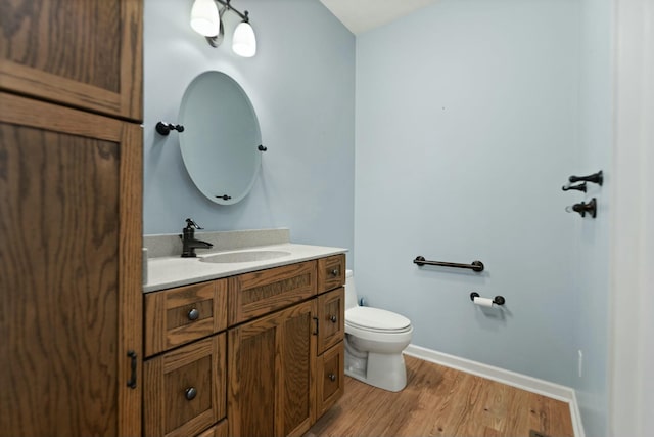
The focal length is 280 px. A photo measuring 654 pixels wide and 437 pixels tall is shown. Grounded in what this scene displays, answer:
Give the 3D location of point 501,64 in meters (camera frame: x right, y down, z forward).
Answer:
(1.19, -1.05, 1.94)

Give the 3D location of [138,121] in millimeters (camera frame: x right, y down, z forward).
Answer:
(-477, -246, 718)

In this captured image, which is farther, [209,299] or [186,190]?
[186,190]

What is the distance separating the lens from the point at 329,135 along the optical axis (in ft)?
7.55

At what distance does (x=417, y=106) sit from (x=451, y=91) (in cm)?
26

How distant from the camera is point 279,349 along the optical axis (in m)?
1.17

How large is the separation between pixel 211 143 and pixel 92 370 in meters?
1.13

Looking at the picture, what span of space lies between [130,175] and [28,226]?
0.21 meters

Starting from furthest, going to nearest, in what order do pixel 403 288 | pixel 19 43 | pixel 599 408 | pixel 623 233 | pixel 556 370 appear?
pixel 403 288, pixel 556 370, pixel 599 408, pixel 623 233, pixel 19 43

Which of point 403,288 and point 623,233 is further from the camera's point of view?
point 403,288

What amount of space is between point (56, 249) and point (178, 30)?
1.20m

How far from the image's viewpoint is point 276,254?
154 centimetres

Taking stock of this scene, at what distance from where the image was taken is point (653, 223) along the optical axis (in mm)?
688

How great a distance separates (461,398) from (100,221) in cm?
206

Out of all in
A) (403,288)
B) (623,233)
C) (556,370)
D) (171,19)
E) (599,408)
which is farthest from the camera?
(403,288)

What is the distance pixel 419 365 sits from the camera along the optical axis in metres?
2.14

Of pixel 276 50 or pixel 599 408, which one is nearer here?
pixel 599 408

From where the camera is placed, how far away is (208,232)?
146 centimetres

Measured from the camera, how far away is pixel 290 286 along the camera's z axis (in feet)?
4.00

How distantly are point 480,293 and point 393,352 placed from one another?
774 mm

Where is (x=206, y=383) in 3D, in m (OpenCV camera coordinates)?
(-0.38, 0.52, 0.90)

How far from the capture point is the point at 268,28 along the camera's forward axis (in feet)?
5.80

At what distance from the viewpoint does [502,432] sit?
1.47 m
